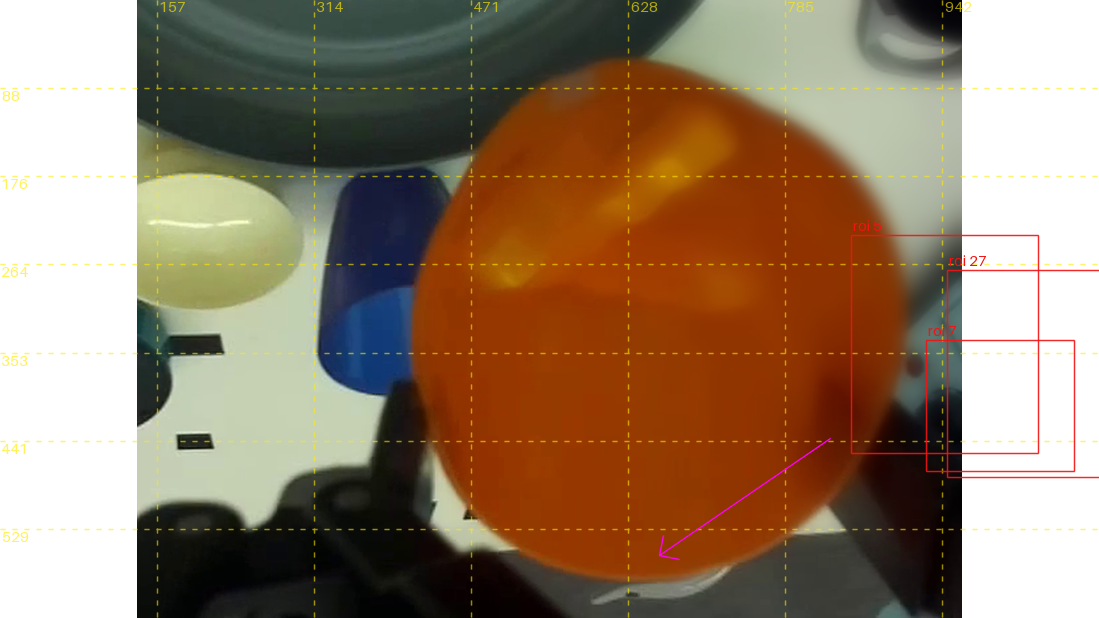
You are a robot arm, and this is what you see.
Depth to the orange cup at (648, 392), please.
16.3 cm
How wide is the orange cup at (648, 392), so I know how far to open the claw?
7.3 cm
